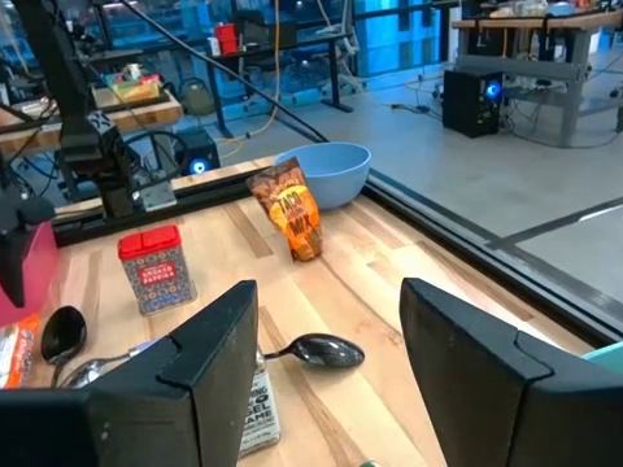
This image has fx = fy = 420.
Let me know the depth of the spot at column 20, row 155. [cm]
The depth is 140.7 cm.

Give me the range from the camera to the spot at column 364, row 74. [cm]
The depth is 509.6 cm.

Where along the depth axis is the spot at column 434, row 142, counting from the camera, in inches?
Around 138.9 in.

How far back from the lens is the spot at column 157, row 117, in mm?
The depth is 1468 mm.

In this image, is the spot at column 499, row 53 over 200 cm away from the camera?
Yes.

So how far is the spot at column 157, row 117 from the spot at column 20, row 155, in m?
approx 0.484 m

